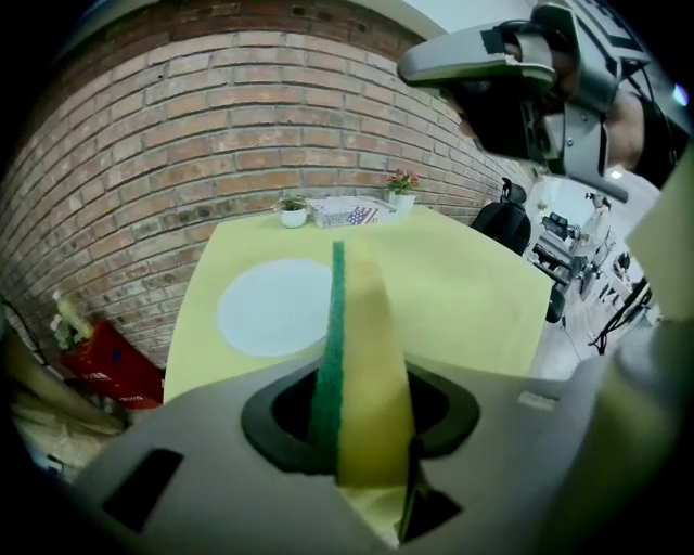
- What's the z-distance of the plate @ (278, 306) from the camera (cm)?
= 18.4
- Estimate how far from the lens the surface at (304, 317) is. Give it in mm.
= 175
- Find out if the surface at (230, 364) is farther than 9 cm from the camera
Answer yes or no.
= Yes.
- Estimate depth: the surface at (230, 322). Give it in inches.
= 5.9
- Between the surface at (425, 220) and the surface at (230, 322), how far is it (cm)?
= 58.2
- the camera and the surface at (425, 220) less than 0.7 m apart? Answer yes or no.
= Yes.
